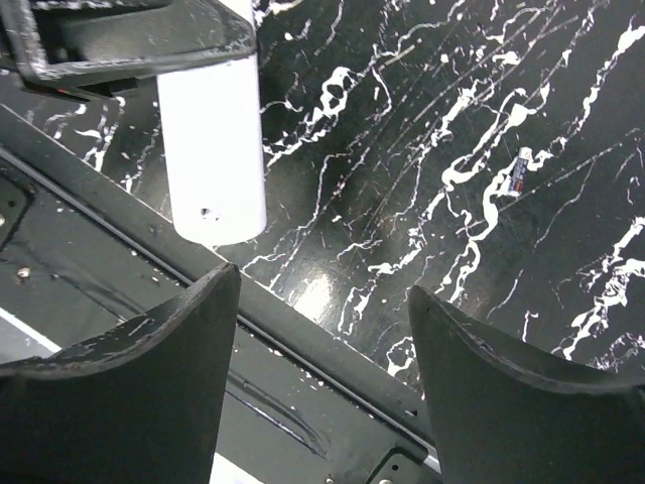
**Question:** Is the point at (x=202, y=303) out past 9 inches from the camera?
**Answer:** no

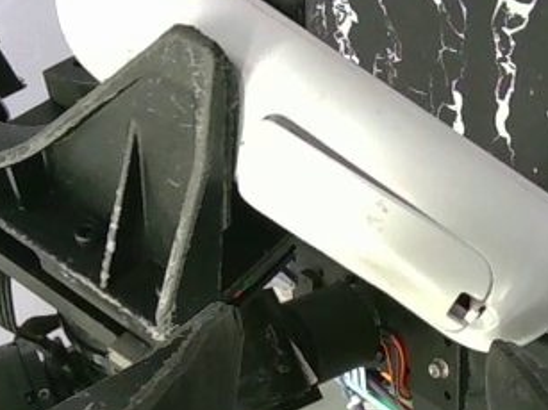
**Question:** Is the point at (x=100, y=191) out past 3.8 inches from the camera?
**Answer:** yes

